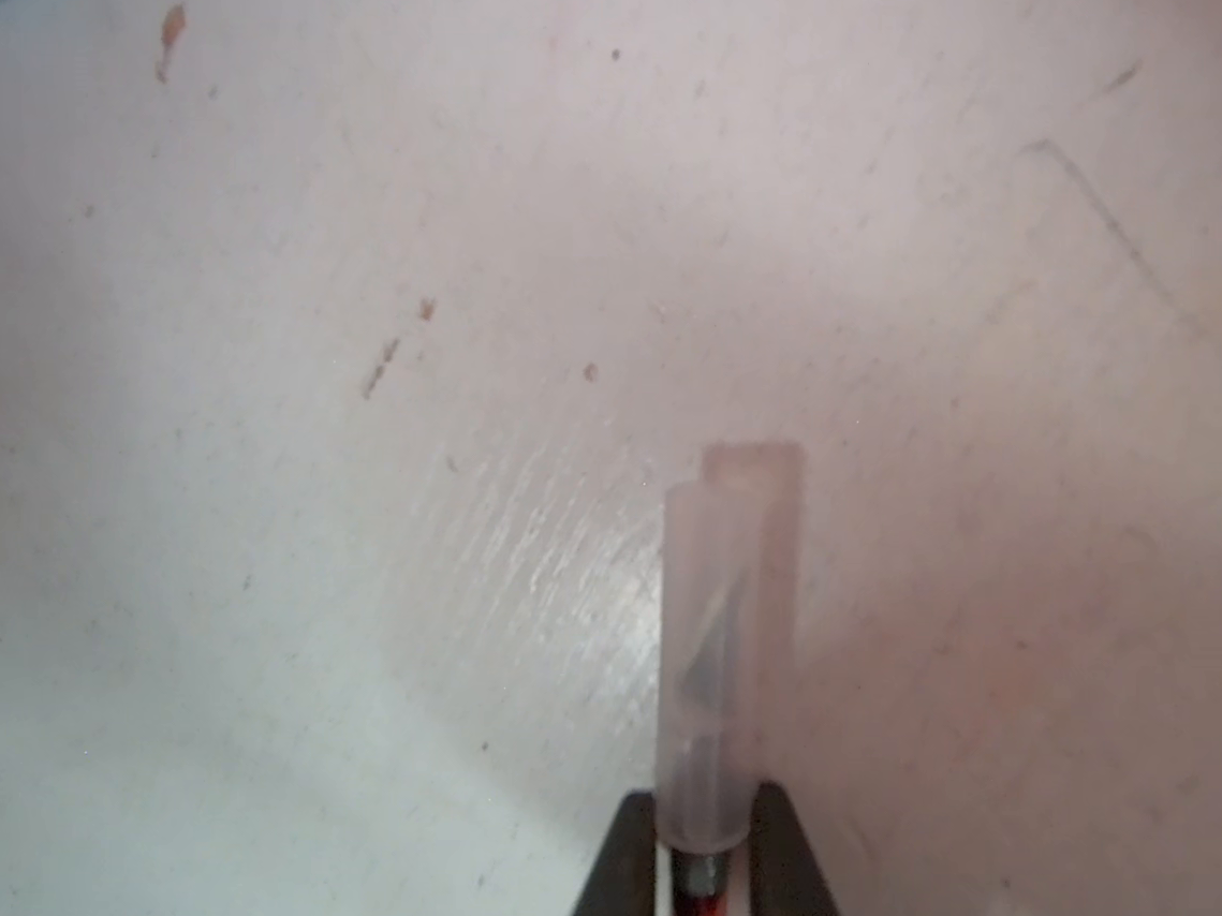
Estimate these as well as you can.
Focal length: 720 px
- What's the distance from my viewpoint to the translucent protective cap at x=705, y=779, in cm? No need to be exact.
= 9
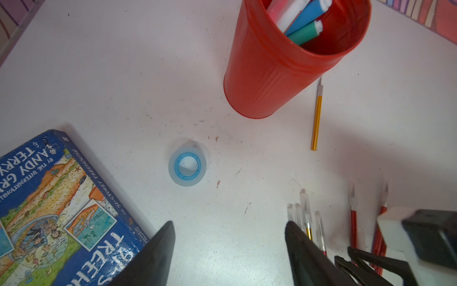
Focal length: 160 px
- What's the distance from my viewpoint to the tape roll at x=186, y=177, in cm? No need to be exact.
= 22
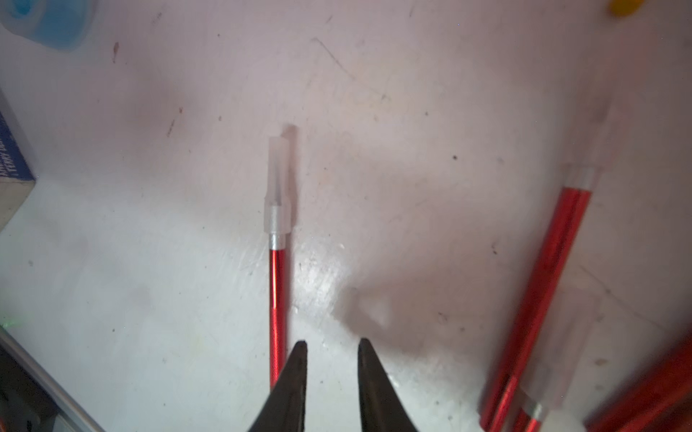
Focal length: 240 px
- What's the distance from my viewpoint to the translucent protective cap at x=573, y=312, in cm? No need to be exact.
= 9
